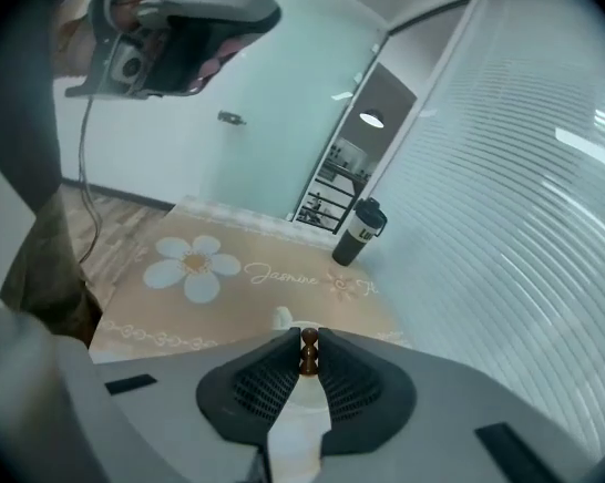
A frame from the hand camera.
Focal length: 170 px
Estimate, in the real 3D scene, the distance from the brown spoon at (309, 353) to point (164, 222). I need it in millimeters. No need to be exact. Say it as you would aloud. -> Four hundred thirty-five millimetres.
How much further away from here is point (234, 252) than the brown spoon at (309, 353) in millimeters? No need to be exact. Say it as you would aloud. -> Two hundred seventy-five millimetres.
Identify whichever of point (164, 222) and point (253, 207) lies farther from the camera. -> Point (253, 207).
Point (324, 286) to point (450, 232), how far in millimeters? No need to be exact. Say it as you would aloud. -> Three hundred sixty-eight millimetres.
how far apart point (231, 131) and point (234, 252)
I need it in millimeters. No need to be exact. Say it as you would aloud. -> One thousand three hundred fifty-seven millimetres.
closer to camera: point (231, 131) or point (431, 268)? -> Point (431, 268).
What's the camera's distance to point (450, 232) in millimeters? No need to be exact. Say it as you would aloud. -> Three hundred fifty-three millimetres.
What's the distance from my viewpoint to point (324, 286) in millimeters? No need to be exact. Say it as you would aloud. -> Four hundred ten millimetres.
